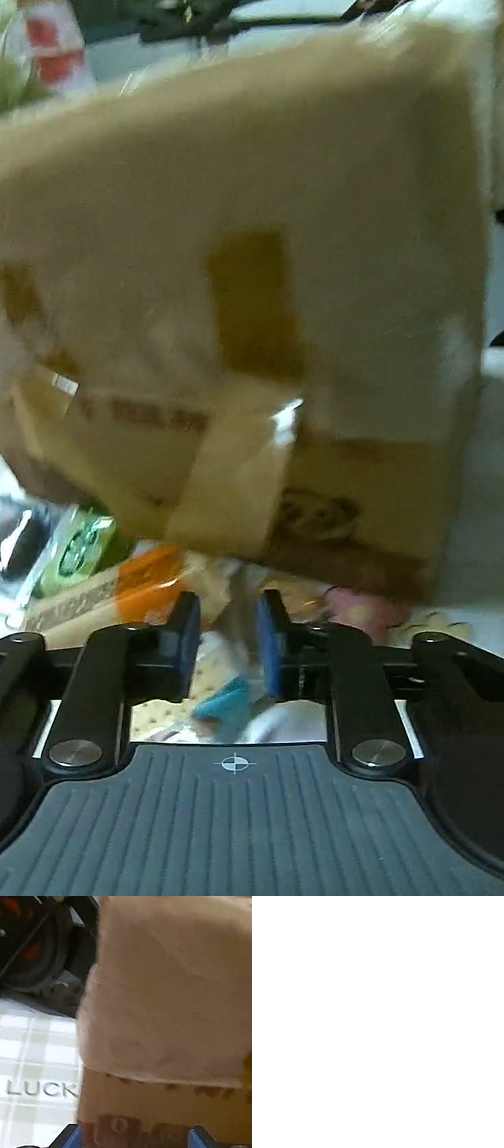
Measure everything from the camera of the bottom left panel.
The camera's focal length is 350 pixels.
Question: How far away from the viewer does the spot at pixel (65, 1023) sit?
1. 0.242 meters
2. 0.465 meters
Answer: 2. 0.465 meters

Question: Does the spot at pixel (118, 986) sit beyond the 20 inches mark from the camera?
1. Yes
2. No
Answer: 2. No

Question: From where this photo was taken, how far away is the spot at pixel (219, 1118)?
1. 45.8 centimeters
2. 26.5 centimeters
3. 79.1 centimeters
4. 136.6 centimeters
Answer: 2. 26.5 centimeters

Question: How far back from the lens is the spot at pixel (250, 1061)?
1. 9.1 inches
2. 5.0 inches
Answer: 1. 9.1 inches

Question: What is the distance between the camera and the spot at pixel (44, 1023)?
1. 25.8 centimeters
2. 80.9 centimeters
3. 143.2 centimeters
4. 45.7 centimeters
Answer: 4. 45.7 centimeters

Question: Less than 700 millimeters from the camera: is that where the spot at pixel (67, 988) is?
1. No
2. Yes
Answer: 1. No

